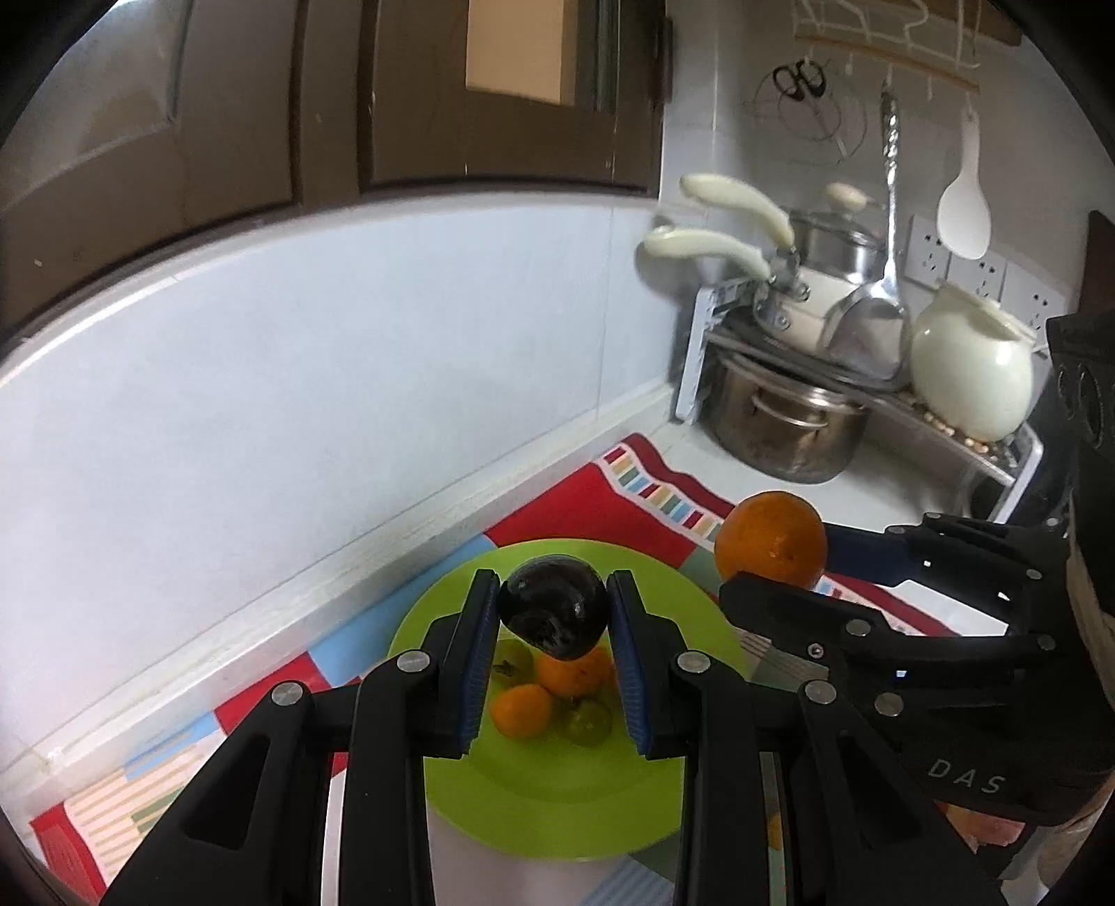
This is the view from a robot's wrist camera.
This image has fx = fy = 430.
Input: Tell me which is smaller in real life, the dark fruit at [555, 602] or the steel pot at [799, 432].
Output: dark fruit
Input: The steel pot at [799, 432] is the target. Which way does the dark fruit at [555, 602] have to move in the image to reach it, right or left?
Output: right
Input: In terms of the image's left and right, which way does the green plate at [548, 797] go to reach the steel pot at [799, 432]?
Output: right
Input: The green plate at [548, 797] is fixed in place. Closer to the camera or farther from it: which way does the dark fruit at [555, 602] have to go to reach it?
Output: farther
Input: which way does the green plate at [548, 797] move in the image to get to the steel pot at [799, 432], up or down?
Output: up
